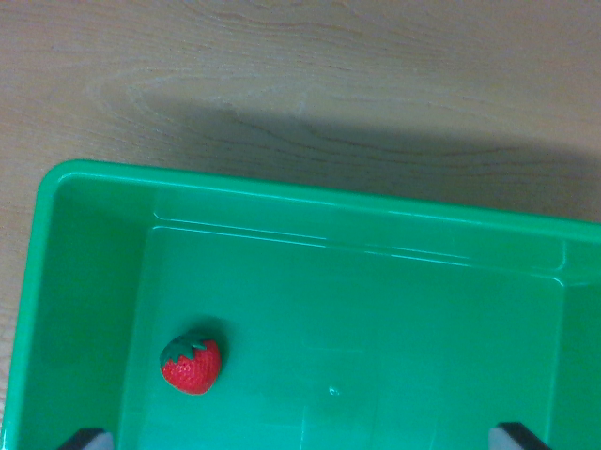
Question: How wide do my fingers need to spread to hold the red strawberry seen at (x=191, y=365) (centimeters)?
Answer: 4.6 cm

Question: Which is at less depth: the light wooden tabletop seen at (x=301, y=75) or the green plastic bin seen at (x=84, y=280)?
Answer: the green plastic bin

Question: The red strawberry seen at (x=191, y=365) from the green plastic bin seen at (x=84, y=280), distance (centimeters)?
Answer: 9.9 cm

